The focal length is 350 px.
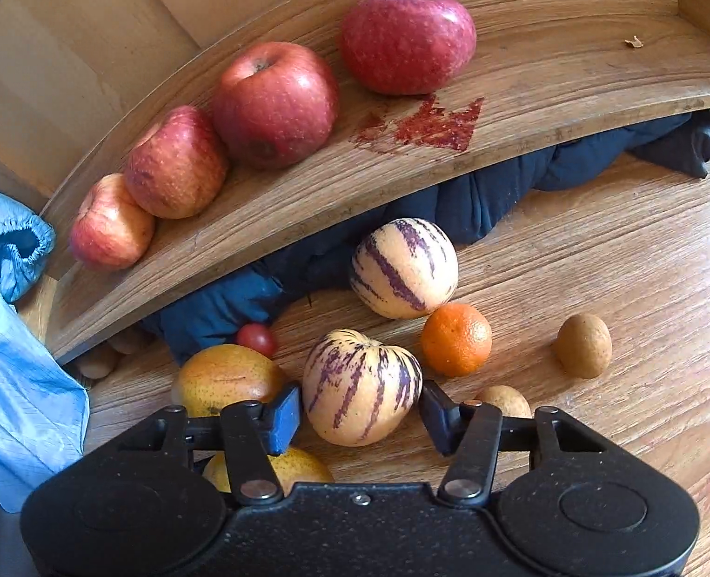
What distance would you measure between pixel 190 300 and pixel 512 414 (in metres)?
0.177

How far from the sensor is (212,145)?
16.3 centimetres

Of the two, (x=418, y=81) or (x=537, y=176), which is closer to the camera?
(x=418, y=81)

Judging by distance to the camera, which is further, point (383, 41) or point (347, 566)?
point (383, 41)

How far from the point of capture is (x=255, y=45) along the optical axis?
15.9 cm

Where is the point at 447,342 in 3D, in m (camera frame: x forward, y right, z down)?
(0.145, 0.040, 0.023)

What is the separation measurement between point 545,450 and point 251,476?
0.214 feet

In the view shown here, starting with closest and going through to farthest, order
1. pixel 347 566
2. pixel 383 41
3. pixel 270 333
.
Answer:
1. pixel 347 566
2. pixel 383 41
3. pixel 270 333

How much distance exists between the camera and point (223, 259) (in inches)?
6.51

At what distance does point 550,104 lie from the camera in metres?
0.128

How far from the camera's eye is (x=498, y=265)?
176 mm

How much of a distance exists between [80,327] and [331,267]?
21.2cm

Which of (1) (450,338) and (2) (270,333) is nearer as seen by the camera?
(1) (450,338)

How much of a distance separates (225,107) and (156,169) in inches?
1.88

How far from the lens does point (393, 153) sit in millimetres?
148

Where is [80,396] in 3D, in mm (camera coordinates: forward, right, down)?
(258, -279, 105)

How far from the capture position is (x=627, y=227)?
15.1cm

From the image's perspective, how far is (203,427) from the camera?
0.282ft

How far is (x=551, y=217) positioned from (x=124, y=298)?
270 mm

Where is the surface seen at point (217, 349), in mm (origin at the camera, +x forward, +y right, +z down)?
(170, -72, 31)

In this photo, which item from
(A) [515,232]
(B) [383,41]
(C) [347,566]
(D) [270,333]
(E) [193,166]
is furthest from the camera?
(D) [270,333]

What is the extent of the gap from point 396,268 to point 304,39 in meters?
0.144

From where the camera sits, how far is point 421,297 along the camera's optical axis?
0.148m
